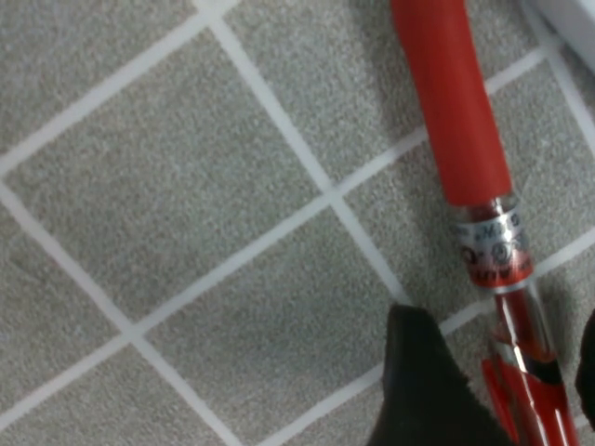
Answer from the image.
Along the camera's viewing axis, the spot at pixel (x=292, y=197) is 102mm out.
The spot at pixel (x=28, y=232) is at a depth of 98mm.
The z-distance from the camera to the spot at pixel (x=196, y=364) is 110mm.
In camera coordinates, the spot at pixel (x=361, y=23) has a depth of 94mm.
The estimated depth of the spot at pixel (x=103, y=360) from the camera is 107mm.
